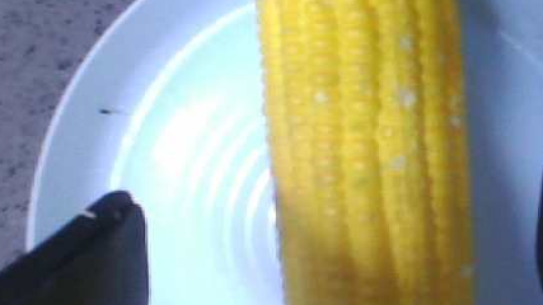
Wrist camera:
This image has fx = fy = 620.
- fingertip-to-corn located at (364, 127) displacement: Right: 0.4 centimeters, then up: 0.7 centimeters, then forward: 2.9 centimeters.
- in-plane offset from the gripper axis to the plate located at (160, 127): Left: 6.0 centimeters, then down: 2.1 centimeters.
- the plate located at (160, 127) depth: 20.4 centimeters.
